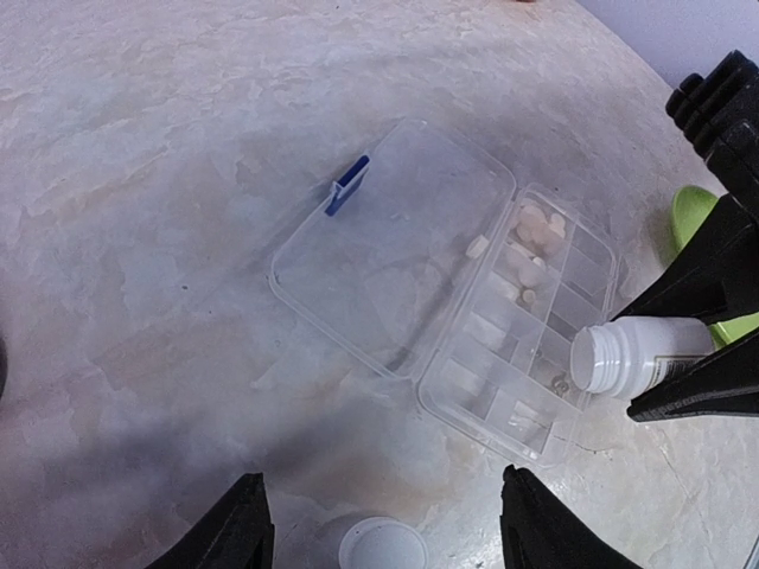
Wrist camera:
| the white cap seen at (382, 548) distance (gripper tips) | 5.3 cm |
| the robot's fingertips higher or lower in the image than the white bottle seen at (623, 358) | lower |
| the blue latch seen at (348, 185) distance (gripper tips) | 12.9 cm |
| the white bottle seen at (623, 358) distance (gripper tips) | 9.6 cm |
